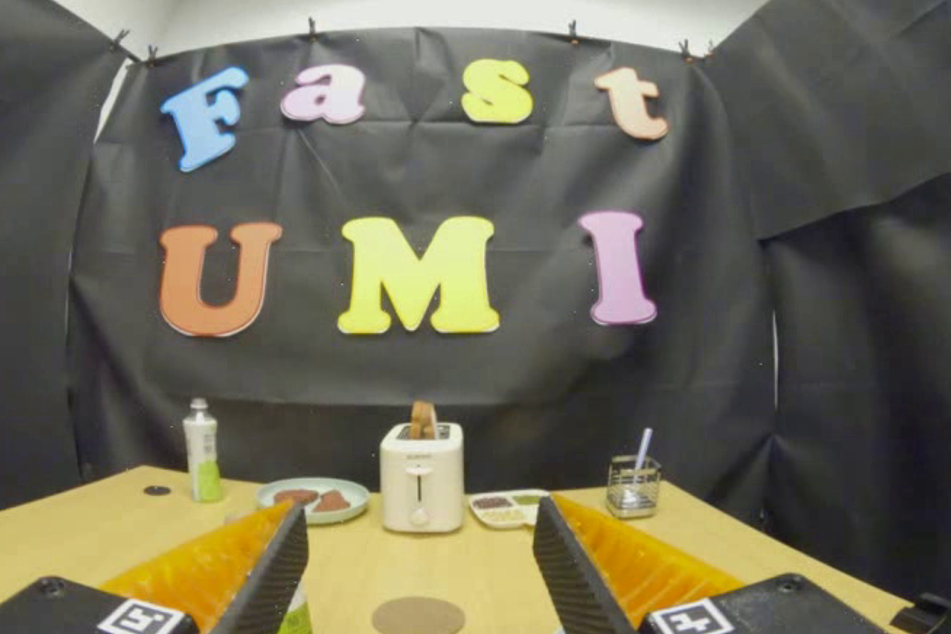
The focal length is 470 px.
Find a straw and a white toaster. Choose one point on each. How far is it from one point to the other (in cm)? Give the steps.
Straw: pixel (644, 445), depth ≈ 70.7 cm
White toaster: pixel (420, 474), depth ≈ 64.7 cm
Offset across the image ≈ 38.4 cm
Depth offset = 70.7 − 64.7 = 6.0 cm
Straight-line distance = √(offset across the image² + depth offset²) = √(38.4² + 6.0²) = 38.9 cm
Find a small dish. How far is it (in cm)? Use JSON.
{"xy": [508, 506], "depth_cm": 72.0}
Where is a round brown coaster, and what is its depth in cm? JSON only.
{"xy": [418, 620], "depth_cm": 37.5}
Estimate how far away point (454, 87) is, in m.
1.079
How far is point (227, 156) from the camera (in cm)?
107.8
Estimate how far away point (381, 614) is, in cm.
38.6
